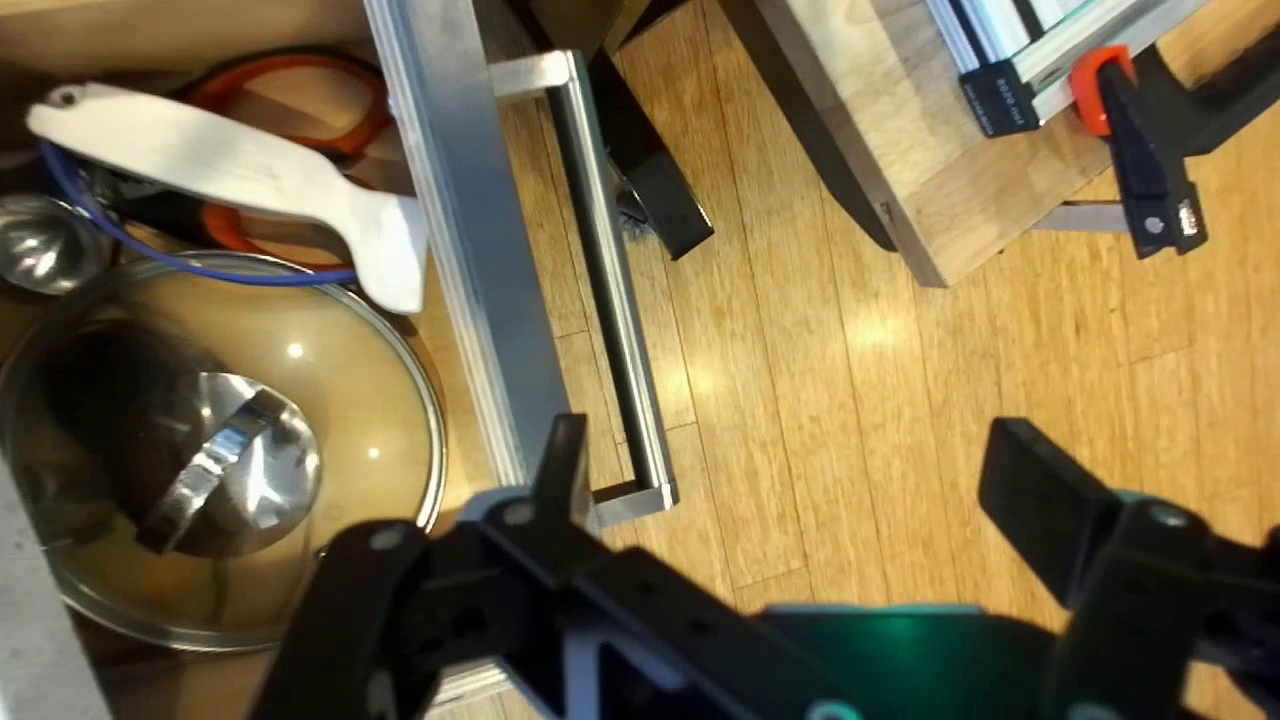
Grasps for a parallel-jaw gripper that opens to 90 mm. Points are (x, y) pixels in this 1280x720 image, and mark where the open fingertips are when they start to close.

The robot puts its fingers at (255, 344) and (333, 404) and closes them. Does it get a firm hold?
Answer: No

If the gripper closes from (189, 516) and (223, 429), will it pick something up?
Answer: No

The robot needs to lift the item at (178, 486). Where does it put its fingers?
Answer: [[159, 446], [248, 499]]

